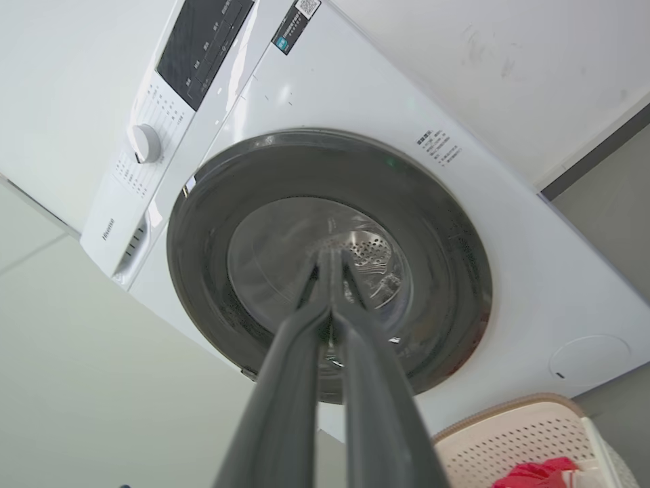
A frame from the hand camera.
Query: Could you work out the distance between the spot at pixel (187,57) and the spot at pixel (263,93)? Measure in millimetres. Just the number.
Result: 109
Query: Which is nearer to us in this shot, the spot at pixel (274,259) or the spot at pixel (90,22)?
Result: spot at pixel (274,259)
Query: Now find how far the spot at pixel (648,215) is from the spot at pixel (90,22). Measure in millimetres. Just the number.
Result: 1571
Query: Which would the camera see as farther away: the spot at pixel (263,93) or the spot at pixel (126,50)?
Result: spot at pixel (126,50)
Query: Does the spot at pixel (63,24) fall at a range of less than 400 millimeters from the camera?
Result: Nope
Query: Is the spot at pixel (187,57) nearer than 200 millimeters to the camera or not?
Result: Nope
